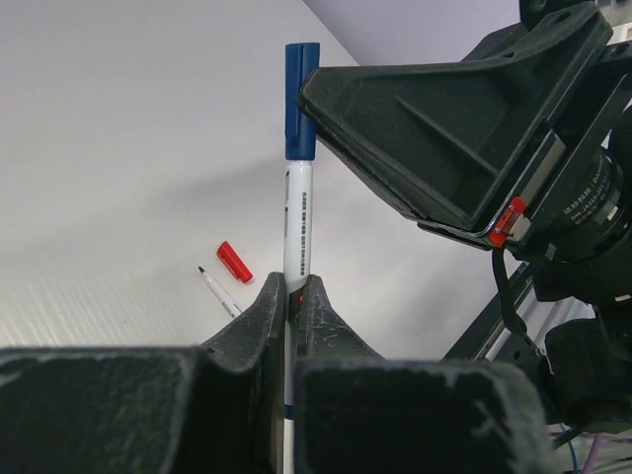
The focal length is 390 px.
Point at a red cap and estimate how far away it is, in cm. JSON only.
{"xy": [229, 257], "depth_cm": 34.8}
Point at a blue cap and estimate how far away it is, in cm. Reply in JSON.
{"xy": [301, 56], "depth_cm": 12.9}
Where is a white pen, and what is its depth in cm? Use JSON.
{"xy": [220, 293], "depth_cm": 33.3}
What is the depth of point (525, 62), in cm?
14.1
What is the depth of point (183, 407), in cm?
3.5
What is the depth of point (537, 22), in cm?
18.9
